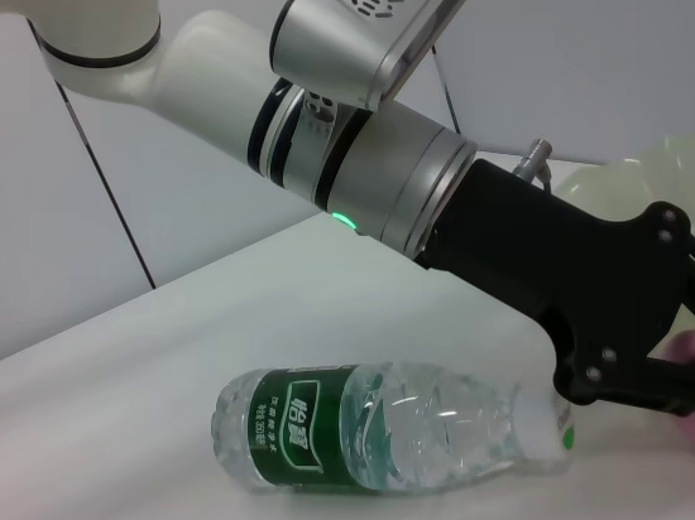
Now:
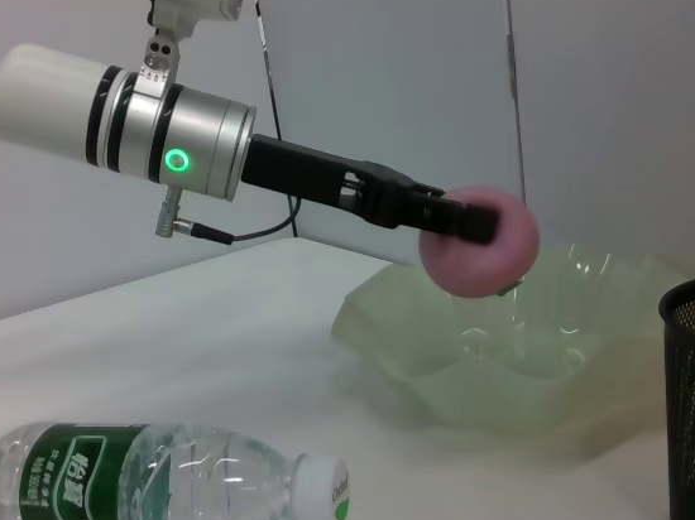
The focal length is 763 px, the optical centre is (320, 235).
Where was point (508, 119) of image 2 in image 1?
out of view
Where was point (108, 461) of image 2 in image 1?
[325, 404]
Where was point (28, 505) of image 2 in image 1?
[258, 449]
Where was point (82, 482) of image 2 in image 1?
[305, 426]
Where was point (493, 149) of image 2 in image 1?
[683, 21]
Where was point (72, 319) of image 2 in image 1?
[260, 263]
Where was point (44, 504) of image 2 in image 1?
[273, 448]
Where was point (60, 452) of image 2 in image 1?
[279, 398]
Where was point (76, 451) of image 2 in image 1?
[294, 396]
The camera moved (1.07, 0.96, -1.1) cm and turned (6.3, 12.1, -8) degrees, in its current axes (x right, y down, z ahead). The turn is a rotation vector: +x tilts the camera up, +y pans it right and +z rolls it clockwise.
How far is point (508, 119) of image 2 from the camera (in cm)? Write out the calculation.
In image 1: out of view, so can't triangulate
Depth ≈ 59.1 cm
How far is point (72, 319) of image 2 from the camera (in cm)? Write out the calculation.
In image 1: (260, 263)
Lens distortion: small
Corrected for the turn = (260, 263) rotated by (-6.3, -12.1, 8) degrees = (82, 330)
Shift in y = 330 − 319 = 11 px
Pixels from centre = 330 − 235 = 95 px
Depth = (focal length × move down − pixels from centre × move ahead) / shift = (763 × 0.96 − 95 × (-1.1)) / 11 = (732.48 − (-104.5)) / 11 = 836.98 / 11 = 76.1 cm
